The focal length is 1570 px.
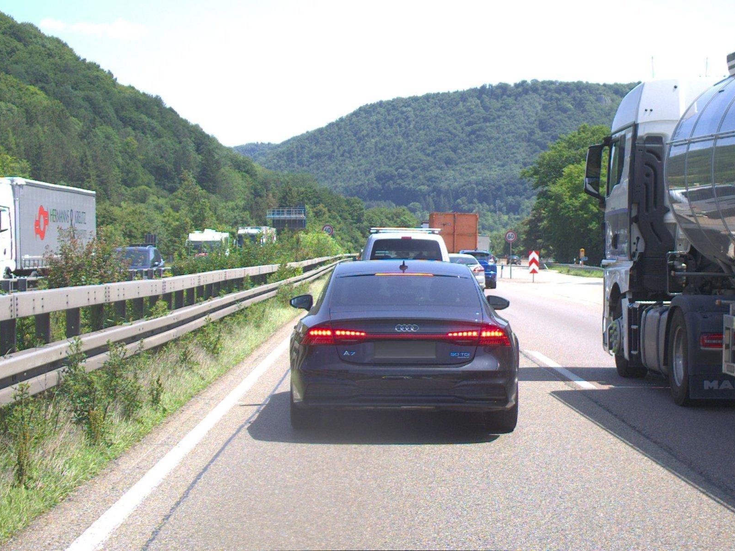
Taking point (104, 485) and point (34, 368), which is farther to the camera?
point (34, 368)

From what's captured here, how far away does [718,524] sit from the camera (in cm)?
888

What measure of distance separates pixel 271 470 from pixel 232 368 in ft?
26.4

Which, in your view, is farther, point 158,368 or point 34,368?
point 158,368

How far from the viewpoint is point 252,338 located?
75.7 ft

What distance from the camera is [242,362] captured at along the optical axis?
19.7 meters

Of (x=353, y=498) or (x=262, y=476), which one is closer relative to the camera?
(x=353, y=498)

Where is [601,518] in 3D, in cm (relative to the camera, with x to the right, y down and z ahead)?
(133, 137, 893)

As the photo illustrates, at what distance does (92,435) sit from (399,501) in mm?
2533

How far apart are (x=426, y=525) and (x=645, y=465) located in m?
2.95

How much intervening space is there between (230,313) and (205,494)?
14.5m

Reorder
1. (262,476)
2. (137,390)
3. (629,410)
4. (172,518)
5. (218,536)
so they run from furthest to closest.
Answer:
1. (629,410)
2. (137,390)
3. (262,476)
4. (172,518)
5. (218,536)

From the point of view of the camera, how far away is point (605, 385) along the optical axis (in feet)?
59.1

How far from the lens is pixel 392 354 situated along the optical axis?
1143 centimetres

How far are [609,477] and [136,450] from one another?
3.53 meters

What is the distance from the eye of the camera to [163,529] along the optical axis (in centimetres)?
864

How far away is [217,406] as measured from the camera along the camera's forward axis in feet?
50.5

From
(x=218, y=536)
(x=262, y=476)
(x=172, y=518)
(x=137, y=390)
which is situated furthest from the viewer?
(x=137, y=390)

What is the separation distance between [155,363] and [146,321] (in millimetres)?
2519

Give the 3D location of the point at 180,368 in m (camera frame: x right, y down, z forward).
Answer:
(-1.94, 0.95, 16.29)

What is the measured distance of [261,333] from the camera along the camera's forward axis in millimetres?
24068

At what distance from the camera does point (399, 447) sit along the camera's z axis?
12192 millimetres

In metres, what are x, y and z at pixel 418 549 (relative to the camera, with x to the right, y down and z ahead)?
(0.26, 1.38, 7.99)
